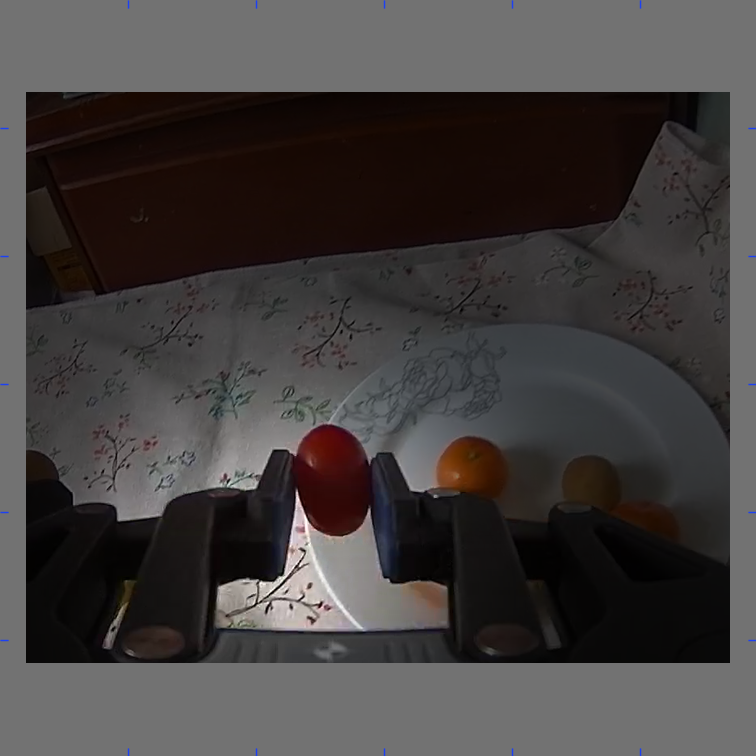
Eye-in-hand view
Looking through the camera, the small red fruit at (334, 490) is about 14.1cm away.
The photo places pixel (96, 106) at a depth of 32.1cm.
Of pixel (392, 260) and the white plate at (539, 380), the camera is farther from pixel (392, 260).
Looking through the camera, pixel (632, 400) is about 29.8cm away.
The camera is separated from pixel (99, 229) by 40.8cm.
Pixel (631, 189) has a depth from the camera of 37.2cm.
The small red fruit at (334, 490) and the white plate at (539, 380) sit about 20.9cm from each other.
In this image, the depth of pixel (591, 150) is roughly 35.4cm.
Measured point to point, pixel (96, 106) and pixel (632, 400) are 36.1cm apart.
